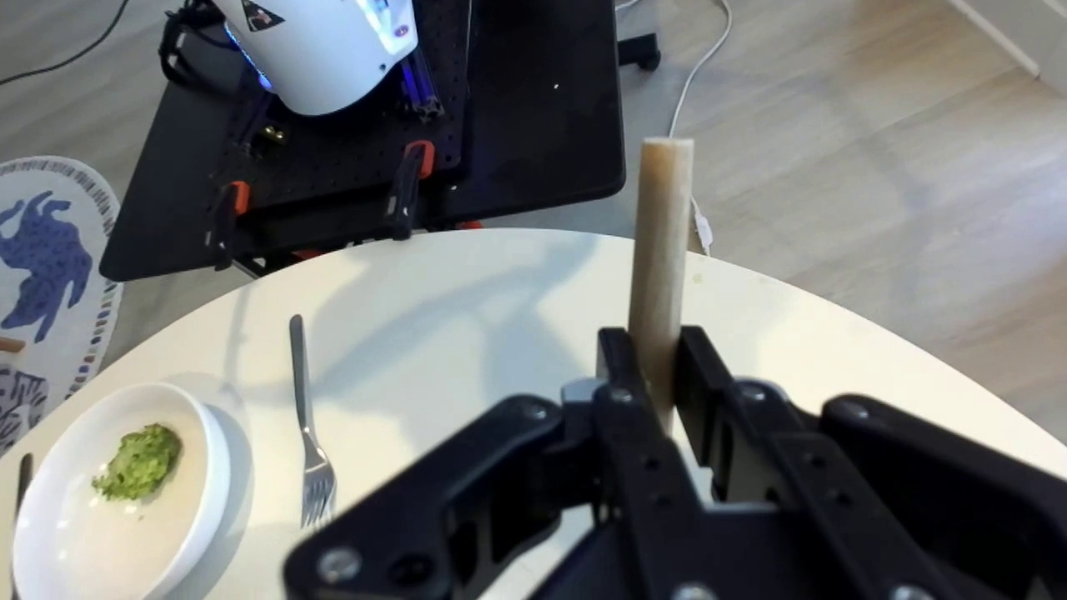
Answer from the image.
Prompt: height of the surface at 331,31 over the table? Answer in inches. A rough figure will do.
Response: Its height is 4 inches.

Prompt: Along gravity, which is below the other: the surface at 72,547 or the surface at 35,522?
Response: The surface at 72,547 is lower.

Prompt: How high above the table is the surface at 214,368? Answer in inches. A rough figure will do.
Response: It's 0 inches up.

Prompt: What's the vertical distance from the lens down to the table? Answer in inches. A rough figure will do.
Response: It's 16 inches up.

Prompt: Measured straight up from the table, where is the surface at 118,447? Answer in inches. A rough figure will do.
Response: Its height is 1 inch.

